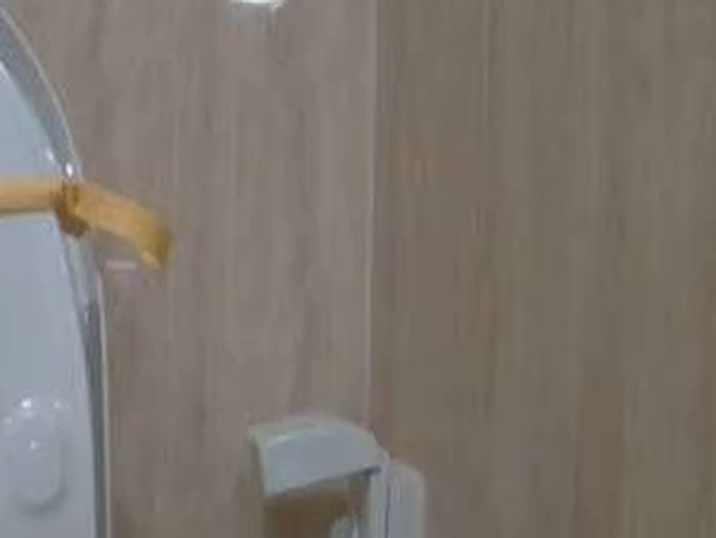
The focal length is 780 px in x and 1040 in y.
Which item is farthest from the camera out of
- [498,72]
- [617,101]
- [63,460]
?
[498,72]

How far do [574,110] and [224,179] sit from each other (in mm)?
364

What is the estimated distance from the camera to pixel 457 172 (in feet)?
2.38

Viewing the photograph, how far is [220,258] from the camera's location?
0.78 metres

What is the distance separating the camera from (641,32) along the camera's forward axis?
49.5 centimetres

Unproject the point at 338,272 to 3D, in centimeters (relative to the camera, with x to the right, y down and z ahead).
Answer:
(-2.3, 0.3, 80.8)

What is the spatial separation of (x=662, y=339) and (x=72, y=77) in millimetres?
569

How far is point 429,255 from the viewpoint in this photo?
0.78m

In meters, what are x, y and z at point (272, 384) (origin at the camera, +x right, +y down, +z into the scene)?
(-0.088, 0.087, 0.773)

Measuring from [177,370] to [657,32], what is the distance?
1.556ft

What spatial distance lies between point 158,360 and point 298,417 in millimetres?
148

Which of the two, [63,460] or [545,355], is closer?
[63,460]

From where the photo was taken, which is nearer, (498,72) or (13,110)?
(13,110)

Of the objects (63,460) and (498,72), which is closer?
(63,460)

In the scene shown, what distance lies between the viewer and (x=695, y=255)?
1.466 ft

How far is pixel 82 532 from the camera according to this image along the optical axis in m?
0.38

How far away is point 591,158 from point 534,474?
0.17 m

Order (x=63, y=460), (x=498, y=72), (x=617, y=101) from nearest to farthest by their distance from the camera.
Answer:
(x=63, y=460)
(x=617, y=101)
(x=498, y=72)

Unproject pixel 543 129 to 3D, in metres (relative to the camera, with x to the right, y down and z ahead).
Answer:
(0.129, -0.074, 0.593)

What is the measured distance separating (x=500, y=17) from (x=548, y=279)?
176 mm

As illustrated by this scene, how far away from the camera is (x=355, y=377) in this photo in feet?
2.63

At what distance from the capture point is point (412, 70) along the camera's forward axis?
834mm

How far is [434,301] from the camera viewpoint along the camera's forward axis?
0.77 meters
